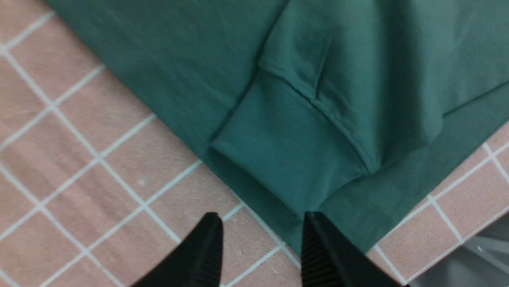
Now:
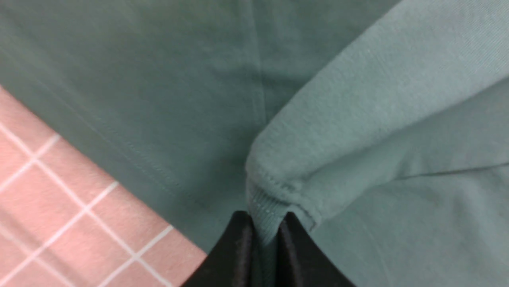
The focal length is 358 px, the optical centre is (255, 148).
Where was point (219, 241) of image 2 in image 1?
on the gripper
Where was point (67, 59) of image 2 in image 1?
out of view
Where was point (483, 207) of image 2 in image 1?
out of view
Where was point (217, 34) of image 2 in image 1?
out of view
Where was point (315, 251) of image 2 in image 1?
on the gripper
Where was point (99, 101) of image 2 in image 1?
out of view
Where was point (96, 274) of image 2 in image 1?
out of view
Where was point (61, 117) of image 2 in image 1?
out of view
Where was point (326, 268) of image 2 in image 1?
on the gripper
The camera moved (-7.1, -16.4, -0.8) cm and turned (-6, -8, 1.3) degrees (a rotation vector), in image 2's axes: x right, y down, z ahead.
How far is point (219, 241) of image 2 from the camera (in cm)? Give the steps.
In image 1: it moves with the camera, so can't triangulate
Depth by eye ≈ 9.4 cm
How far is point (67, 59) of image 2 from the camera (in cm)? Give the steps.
In image 1: out of view, so can't triangulate
Depth by eye ≈ 17.8 cm
